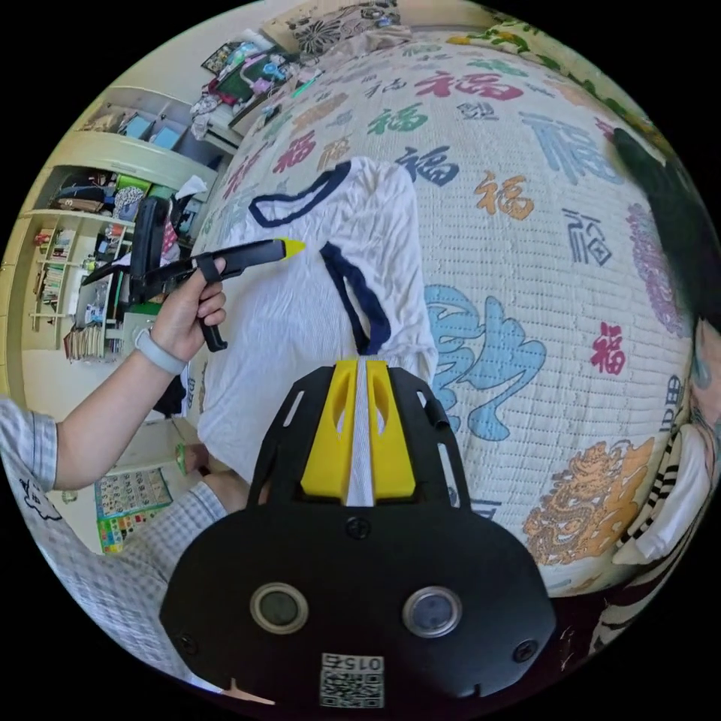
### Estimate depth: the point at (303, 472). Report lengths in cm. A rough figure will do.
6 centimeters

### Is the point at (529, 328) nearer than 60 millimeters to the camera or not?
no

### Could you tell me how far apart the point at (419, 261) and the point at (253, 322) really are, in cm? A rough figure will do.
25 centimeters

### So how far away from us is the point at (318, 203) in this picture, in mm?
232 millimeters

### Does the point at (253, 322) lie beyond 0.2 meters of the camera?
yes

